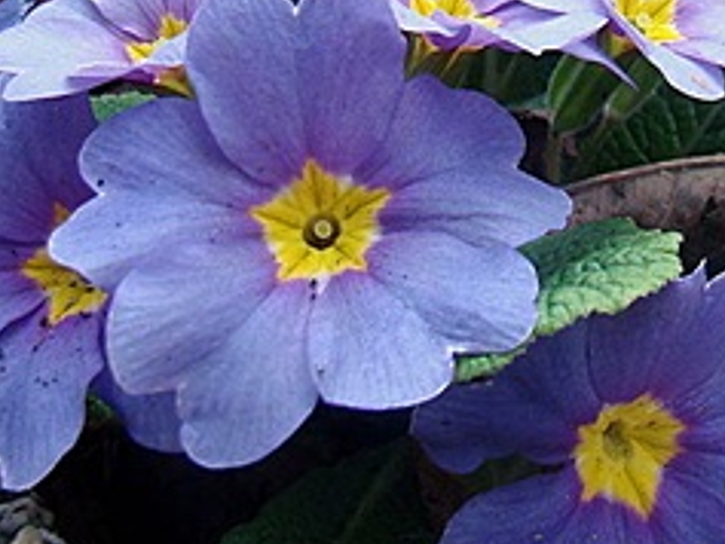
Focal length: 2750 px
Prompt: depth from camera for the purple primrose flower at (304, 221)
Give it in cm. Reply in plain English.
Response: It's 21.9 centimetres away.

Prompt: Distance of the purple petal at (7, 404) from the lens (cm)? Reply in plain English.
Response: Close to 21.8 centimetres.

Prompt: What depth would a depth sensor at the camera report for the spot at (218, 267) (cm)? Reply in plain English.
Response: The depth is 21.0 centimetres.

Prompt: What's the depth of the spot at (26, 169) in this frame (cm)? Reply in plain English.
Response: Close to 22.6 centimetres.

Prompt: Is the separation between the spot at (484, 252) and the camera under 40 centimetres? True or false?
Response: true

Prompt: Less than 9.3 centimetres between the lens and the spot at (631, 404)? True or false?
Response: false

